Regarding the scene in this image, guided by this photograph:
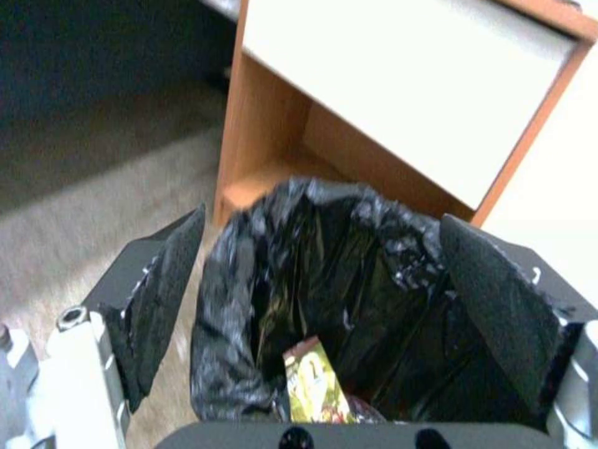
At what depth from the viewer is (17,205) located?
0.492 m

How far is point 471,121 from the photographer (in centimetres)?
32.9

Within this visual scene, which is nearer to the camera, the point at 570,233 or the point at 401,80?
the point at 401,80

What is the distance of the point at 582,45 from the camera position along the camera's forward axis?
267mm

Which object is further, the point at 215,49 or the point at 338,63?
the point at 215,49

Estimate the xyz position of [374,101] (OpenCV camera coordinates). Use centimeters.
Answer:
(9.5, -11.4, 37.9)

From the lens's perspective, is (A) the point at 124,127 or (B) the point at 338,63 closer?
(B) the point at 338,63

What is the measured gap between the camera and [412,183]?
0.681m

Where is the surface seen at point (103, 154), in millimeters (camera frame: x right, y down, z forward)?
(-397, -104, 619)

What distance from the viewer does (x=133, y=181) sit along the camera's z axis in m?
0.606

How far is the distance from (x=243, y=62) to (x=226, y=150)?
0.409 ft

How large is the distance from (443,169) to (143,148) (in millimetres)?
603

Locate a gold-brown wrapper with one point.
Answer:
(314,390)

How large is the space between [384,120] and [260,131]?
29.0 cm

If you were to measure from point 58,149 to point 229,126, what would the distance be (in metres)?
0.354

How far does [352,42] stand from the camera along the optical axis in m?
0.369

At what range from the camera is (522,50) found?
0.936 feet

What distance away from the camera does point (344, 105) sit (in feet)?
1.321
